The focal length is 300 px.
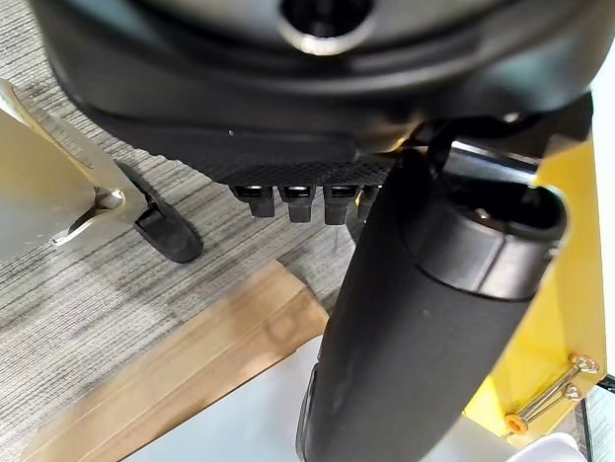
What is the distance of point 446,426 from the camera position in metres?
0.074

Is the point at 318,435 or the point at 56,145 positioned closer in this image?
the point at 318,435

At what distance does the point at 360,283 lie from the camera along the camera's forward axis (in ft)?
0.220

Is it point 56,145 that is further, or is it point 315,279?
point 315,279

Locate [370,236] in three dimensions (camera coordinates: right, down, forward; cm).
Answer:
(1.4, 0.1, 6.6)

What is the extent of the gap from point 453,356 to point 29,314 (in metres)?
0.688

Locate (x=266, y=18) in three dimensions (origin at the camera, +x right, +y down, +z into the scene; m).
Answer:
(-0.006, -0.029, 0.042)

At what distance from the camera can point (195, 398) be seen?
0.390 meters

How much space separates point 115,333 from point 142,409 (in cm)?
20.3

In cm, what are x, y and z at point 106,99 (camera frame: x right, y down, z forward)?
(-3.4, -2.2, 5.3)

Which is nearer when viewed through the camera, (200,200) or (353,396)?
(353,396)

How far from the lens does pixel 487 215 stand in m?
0.053

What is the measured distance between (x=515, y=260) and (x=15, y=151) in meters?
0.172

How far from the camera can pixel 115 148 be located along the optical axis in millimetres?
506

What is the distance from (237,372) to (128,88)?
419 millimetres

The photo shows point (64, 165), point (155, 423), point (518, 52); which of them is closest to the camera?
point (518, 52)

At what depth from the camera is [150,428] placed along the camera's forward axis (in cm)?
38.1

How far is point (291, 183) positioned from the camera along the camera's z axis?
0.361ft

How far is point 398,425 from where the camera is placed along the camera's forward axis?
7.3cm

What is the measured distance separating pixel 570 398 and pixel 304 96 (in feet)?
3.010

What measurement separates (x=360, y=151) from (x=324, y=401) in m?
0.066

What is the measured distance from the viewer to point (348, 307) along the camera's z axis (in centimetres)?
7.0

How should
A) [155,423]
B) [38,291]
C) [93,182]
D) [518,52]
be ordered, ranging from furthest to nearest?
[38,291] → [155,423] → [93,182] → [518,52]
